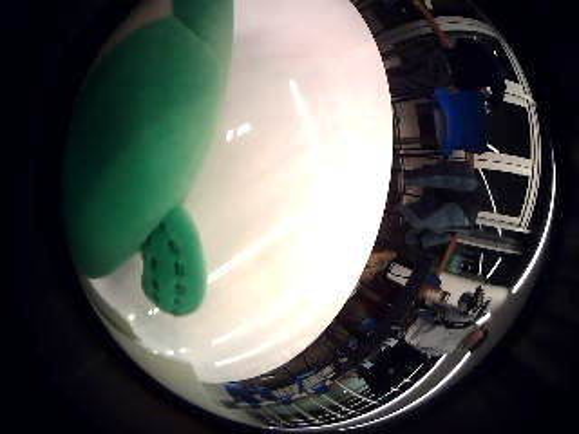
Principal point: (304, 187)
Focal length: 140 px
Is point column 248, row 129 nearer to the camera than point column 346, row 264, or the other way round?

Point column 248, row 129

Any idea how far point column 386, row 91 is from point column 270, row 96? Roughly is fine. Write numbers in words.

Seventeen centimetres

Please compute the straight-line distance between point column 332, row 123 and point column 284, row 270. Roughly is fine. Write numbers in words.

Eleven centimetres

